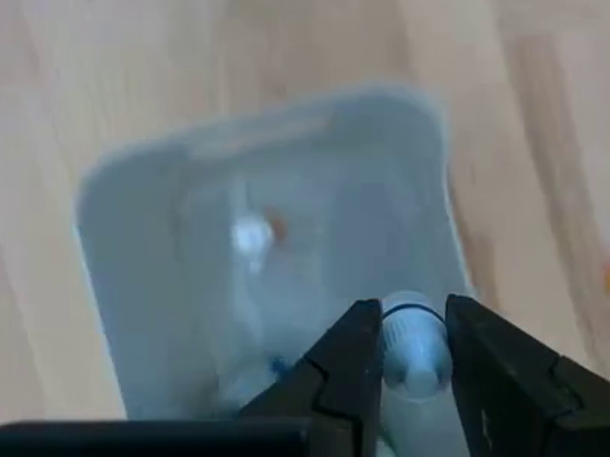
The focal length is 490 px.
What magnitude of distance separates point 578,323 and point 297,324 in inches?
5.83

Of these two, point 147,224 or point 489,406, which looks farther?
point 147,224

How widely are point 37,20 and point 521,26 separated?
25.3 cm

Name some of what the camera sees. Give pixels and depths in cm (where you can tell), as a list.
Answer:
- clear tray (436, 174)
- small food coloring bottle (409, 359): 8.8 cm

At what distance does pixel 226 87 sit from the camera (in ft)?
0.86

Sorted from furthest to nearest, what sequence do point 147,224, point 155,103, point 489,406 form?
point 155,103 > point 147,224 > point 489,406

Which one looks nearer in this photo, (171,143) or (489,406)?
(489,406)

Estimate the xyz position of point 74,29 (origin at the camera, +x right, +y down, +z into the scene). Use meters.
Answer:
(-0.119, -0.104, 0.270)

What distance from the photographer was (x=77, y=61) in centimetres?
27.0

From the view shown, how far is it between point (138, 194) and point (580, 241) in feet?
0.72

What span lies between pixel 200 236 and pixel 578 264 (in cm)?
19.8

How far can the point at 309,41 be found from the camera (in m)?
0.26

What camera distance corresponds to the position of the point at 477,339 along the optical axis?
0.264 feet

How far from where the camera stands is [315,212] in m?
0.26

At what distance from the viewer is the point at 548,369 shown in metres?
0.07

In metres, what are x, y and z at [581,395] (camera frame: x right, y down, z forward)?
(0.035, 0.022, 0.059)

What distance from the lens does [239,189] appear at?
25.9cm

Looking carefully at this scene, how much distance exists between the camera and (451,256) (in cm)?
24.7
